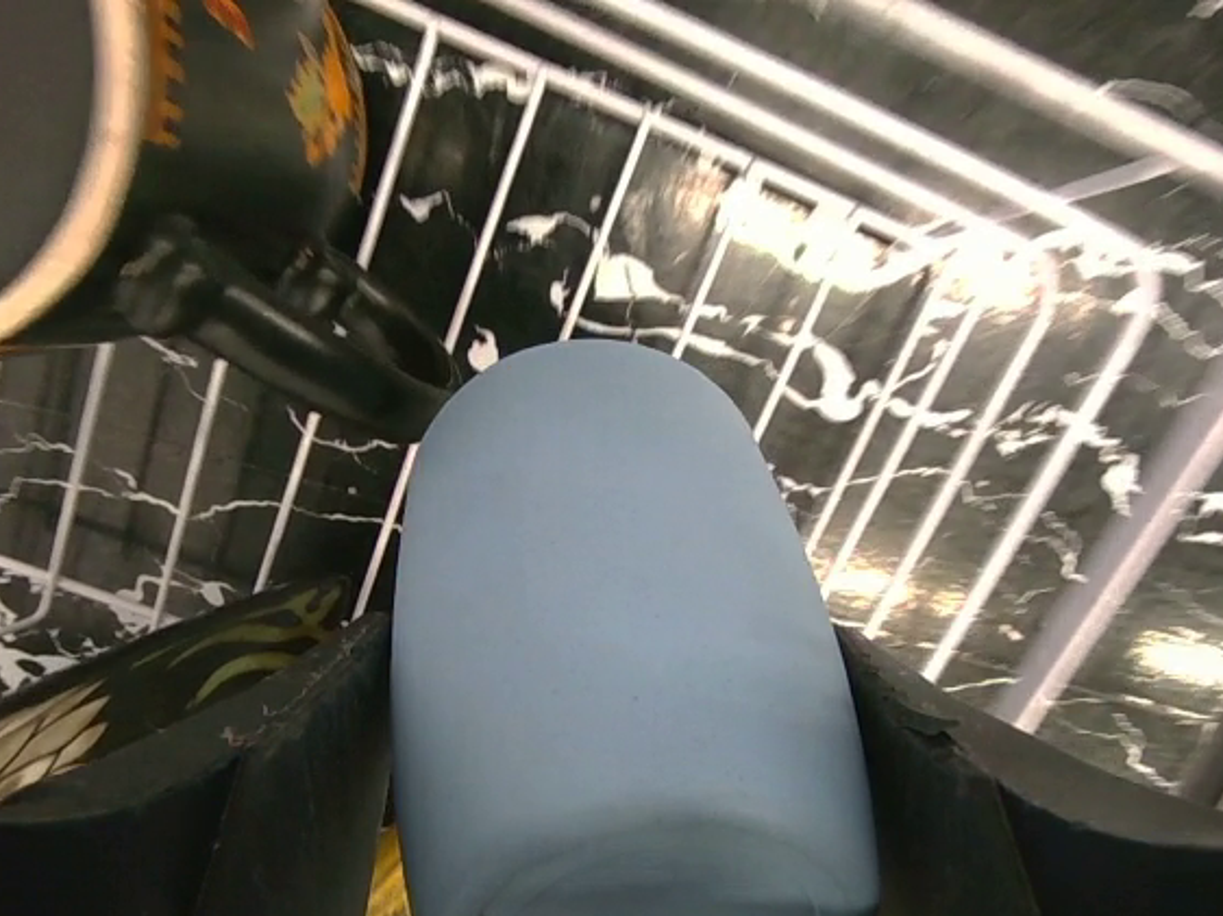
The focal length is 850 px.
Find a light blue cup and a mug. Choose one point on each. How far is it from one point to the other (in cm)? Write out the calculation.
Light blue cup: at (636, 799), depth: about 8.8 cm
Mug: at (153, 162), depth: about 12.5 cm
Difference in the image plane: about 11.0 cm
Depth difference = 12.5 - 8.8 = 3.7 cm
Distance = sqrt(difference in the image plane^2 + depth difference^2) = sqrt(11.0^2 + 3.7^2) = 11.6 cm
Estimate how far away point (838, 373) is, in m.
0.265
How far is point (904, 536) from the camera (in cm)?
28.5
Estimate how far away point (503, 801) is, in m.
0.090
